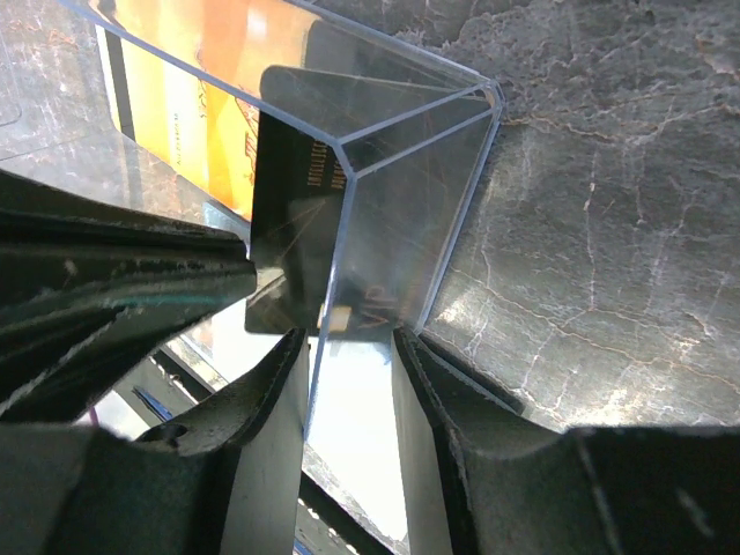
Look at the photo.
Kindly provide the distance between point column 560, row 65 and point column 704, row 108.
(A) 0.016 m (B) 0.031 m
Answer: (B)
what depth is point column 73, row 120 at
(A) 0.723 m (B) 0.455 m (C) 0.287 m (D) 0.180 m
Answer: (C)
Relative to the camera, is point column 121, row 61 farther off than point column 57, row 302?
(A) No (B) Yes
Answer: (B)
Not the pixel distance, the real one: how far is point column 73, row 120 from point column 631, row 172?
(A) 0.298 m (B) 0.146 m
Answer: (A)
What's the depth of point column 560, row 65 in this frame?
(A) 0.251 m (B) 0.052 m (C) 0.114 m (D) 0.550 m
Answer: (C)
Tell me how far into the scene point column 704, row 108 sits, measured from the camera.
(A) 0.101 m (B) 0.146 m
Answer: (A)
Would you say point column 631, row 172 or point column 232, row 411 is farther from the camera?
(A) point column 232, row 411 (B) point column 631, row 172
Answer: (B)
